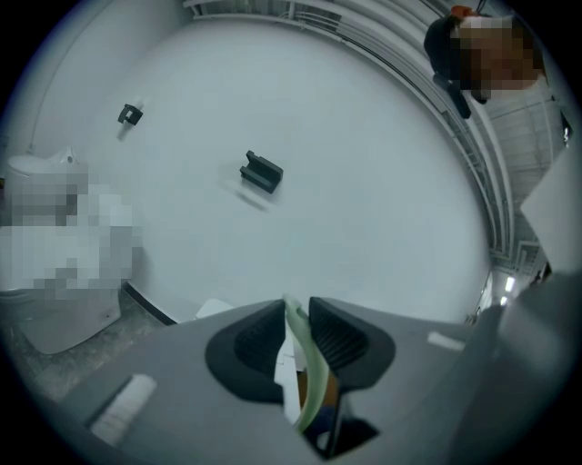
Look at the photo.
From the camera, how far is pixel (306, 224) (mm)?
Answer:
646
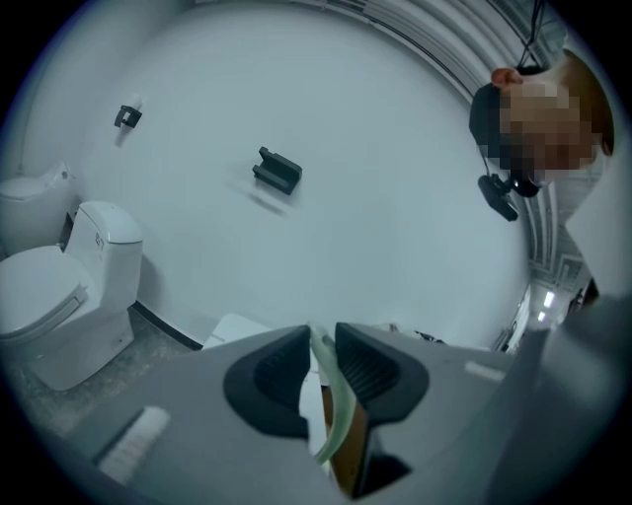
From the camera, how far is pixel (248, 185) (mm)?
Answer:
551
